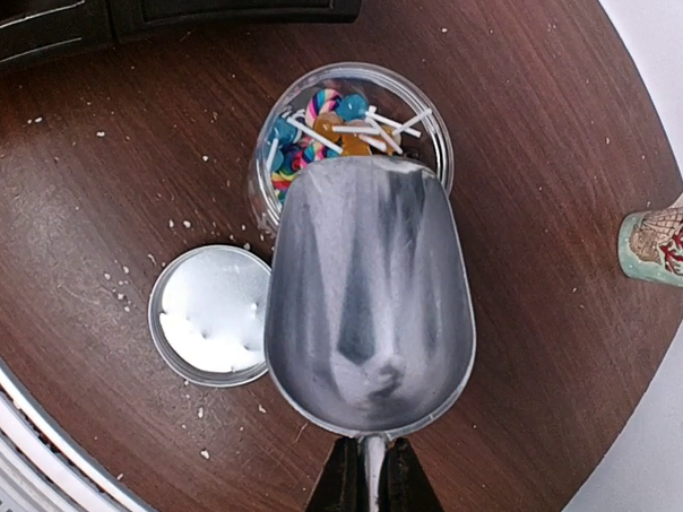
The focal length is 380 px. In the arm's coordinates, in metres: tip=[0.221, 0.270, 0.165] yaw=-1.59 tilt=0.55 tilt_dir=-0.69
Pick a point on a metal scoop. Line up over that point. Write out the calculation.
Metal scoop: at (346, 244)
Spot straight below the gripper: (284, 337)
Error right in the image ≈ 0.001 m
Error up in the image ≈ 0.056 m
Image right, in the arm's axes = (cos(yaw), sin(yaw)) = (cos(-1.59), sin(-1.59)) = (-0.019, -1.000)
Image up, in the arm's axes = (-sin(yaw), cos(yaw)) = (1.000, -0.019)
Move = error right × image right + error up × image up = 0.001 × (-0.019, -1.000) + 0.056 × (1.000, -0.019) = (0.056, -0.002) m
New position = tip + move = (0.221, 0.270) + (0.056, -0.002) = (0.277, 0.268) m
Length of the move = √(0.056² + (-0.002)²) = 0.056 m
Lined up before moving (within 0.02 m)? 0.056 ≥ 0.02, so no
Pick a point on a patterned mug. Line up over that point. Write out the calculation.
Patterned mug: at (671, 245)
Spot straight below the gripper: (284, 337)
Error right in the image ≈ 0.349 m
Error up in the image ≈ 0.055 m
Image right, in the arm's axes = (cos(yaw), sin(yaw)) = (cos(-1.59), sin(-1.59)) = (-0.019, -1.000)
Image up, in the arm's axes = (-sin(yaw), cos(yaw)) = (1.000, -0.019)
Move = error right × image right + error up × image up = 0.349 × (-0.019, -1.000) + 0.055 × (1.000, -0.019) = (0.048, -0.350) m
New position = tip + move = (0.221, 0.270) + (0.048, -0.350) = (0.269, -0.080) m
Length of the move = √(0.048² + (-0.350)²) = 0.353 m
Lined up before moving (within 0.02 m)? 0.353 ≥ 0.02, so no
